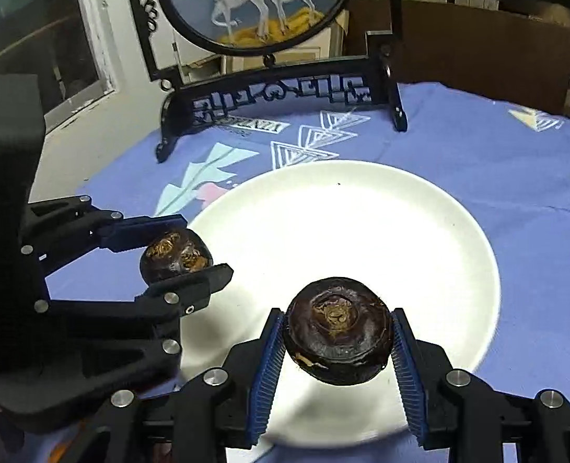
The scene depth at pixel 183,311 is 0.15 m.
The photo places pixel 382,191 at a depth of 0.30 m.
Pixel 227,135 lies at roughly 0.50 m from the camera.
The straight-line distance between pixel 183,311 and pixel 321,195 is 0.20 m.
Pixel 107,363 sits 0.10 m from the camera.
